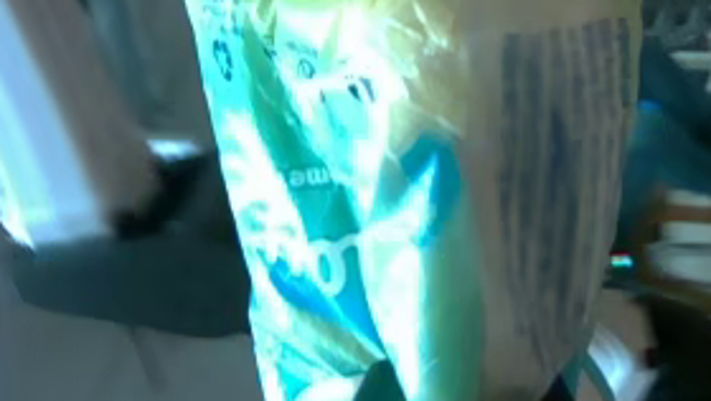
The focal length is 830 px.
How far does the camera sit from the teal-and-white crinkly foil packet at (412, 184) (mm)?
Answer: 67 mm
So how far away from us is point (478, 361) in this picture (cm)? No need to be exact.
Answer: 7 cm
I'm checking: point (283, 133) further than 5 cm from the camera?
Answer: yep
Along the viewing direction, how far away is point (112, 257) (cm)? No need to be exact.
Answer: 42 cm
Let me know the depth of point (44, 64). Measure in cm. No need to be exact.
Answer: 40 cm
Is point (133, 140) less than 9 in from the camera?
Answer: nope
